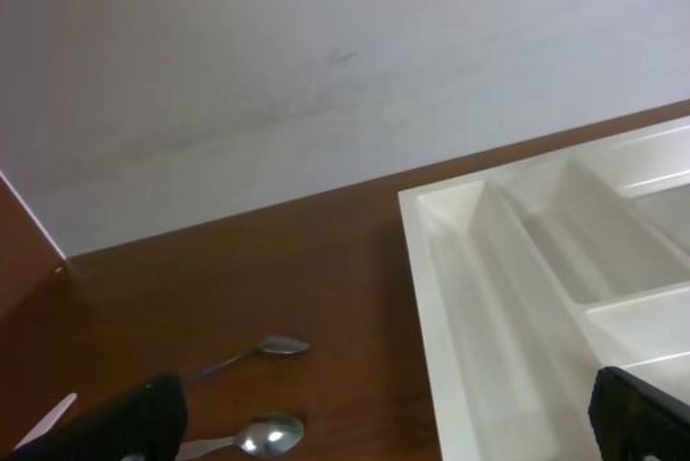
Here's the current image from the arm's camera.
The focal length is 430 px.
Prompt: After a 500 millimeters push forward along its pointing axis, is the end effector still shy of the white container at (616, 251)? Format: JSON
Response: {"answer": false}

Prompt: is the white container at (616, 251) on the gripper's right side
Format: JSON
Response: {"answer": true}

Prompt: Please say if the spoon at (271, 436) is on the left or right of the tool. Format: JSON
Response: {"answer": "left"}

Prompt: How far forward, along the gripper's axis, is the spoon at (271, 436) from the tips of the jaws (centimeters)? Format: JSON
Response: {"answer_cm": 12.5}

